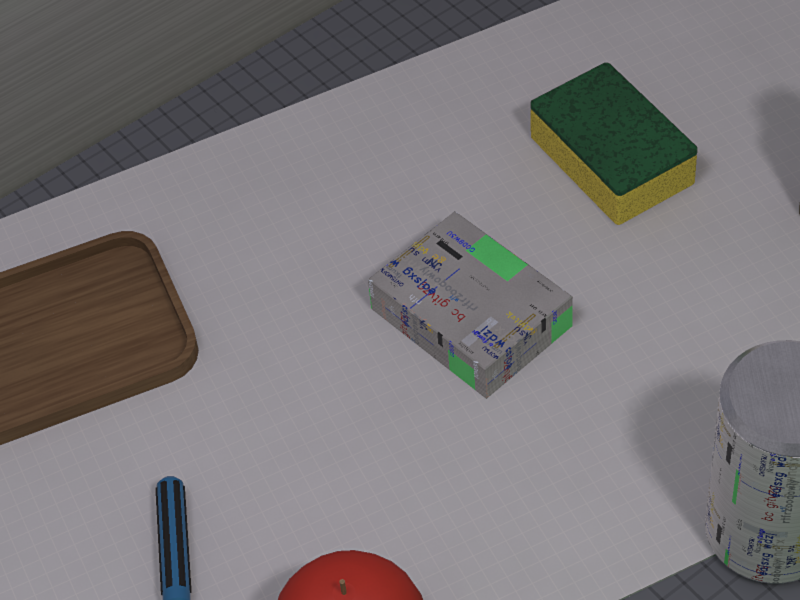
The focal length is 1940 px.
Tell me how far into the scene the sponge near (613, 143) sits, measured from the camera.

About 1120 mm.

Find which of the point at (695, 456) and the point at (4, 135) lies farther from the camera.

The point at (4, 135).

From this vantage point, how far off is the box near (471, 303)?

About 1058 mm.

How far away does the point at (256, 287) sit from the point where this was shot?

About 1111 mm.

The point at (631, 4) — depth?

About 1237 mm.

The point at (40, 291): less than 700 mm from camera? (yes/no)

No.

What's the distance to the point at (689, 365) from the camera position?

About 1058 mm.

